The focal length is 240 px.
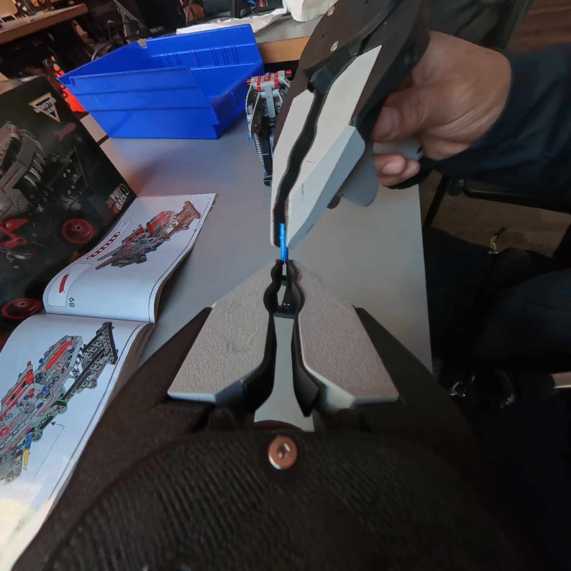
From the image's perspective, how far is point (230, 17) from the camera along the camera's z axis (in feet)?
2.158

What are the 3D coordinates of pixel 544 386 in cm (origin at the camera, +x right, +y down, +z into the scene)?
(13.4, 5.2, 12.4)

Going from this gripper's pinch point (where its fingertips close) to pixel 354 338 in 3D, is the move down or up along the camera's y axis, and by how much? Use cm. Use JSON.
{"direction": "down", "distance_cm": 3.3}

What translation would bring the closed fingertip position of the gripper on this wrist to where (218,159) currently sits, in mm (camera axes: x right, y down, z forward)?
(-106, -182, 224)

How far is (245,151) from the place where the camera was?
37.7cm

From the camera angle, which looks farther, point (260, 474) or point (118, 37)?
point (118, 37)

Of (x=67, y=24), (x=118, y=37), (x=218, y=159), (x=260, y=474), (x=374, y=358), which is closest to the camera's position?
(x=260, y=474)

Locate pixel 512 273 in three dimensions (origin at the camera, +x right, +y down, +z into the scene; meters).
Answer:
(0.250, -0.014, 0.264)

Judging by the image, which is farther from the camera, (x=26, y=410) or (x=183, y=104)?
(x=183, y=104)

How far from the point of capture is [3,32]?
3.781ft

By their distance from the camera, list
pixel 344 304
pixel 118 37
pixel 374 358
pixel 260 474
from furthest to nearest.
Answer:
pixel 118 37, pixel 344 304, pixel 374 358, pixel 260 474

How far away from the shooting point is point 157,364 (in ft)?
0.238

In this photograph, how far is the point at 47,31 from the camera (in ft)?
4.431

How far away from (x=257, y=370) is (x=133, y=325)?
0.185 metres

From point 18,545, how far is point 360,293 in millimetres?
268

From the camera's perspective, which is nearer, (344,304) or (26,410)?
(344,304)

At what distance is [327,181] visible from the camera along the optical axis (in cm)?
12.0

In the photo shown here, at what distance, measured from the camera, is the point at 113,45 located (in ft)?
8.167

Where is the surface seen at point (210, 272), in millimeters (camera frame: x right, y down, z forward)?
(-77, -14, 245)

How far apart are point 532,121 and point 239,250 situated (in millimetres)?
247

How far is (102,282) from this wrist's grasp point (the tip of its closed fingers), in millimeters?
198

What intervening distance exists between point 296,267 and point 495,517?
9.9 centimetres

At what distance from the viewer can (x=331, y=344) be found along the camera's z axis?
7.9 cm

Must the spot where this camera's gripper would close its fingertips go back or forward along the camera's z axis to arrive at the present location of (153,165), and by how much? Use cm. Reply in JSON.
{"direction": "forward", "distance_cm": 24.4}

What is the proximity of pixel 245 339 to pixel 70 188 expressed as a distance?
0.314m

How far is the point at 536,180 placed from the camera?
0.635 ft

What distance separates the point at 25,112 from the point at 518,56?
0.397 meters
